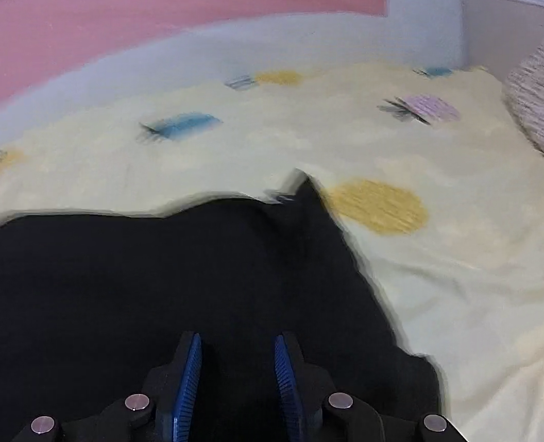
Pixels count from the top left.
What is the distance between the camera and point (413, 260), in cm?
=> 24.5
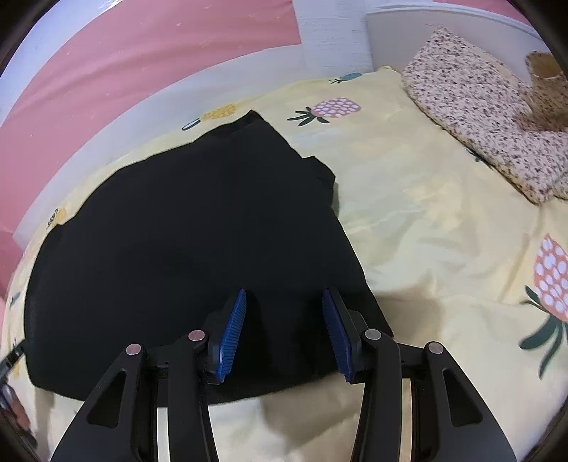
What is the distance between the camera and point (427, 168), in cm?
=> 25.3
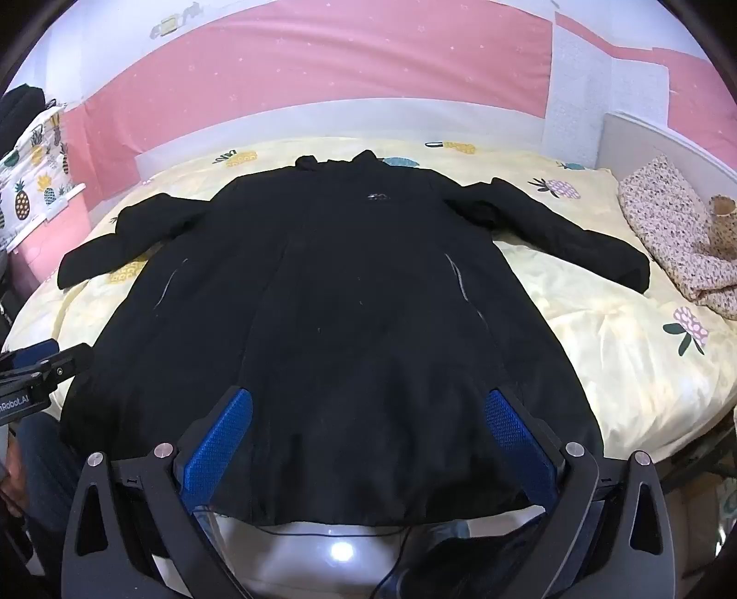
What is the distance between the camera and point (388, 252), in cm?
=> 31.0
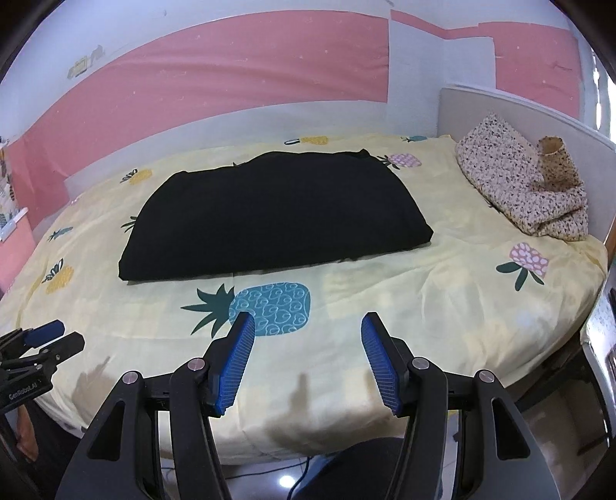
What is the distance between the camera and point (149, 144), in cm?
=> 78.5
